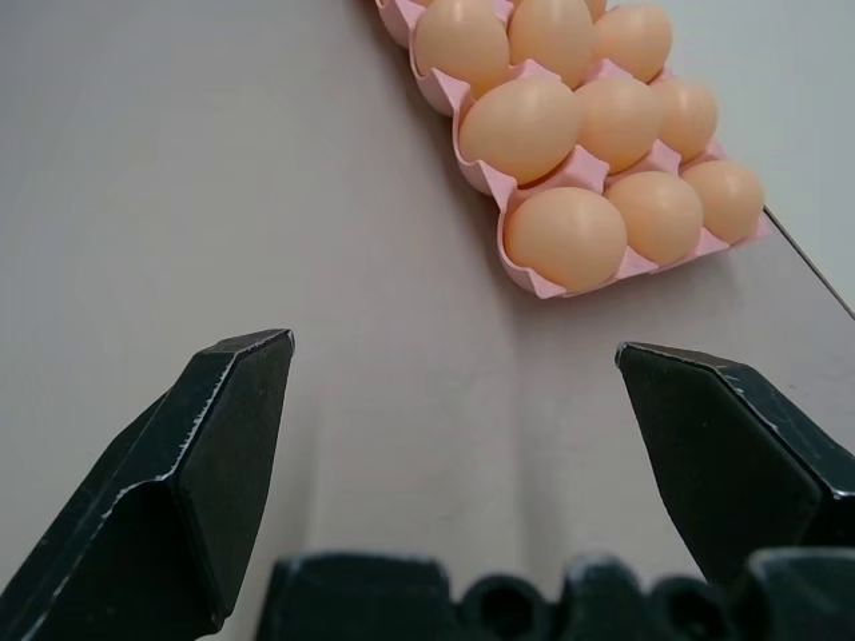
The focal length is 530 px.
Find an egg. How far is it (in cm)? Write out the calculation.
Position in the image: (565, 234)
Endpoints: (517, 210), (620, 261)
Size in pixels = sqrt((620 - 517)^2 + (261 - 210)^2) = 115 px
Actual size ≈ 4.0 cm
Distance = focal length * actual size / size in pixels = 530 * 4.0 / 115 = 18.4 cm
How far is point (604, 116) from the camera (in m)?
0.208
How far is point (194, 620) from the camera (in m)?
0.065
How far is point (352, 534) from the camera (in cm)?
14.6
